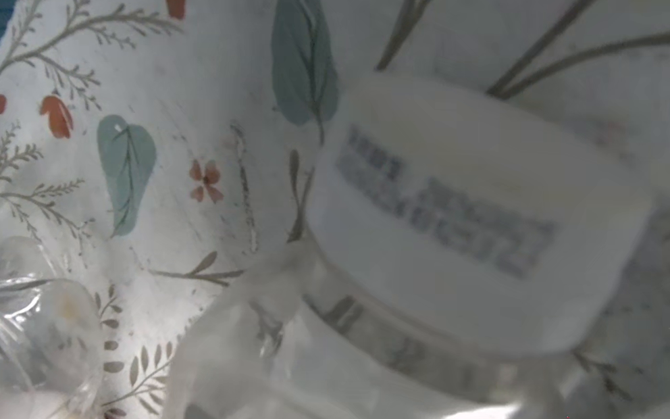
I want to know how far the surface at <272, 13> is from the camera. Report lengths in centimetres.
9.1 cm
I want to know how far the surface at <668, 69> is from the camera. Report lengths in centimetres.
6.9 cm
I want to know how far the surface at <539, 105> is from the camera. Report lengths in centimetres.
7.7 cm
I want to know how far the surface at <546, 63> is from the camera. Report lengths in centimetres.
7.5 cm
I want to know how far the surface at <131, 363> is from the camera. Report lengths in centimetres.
14.5 cm
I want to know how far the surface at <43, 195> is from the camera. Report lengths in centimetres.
13.7 cm
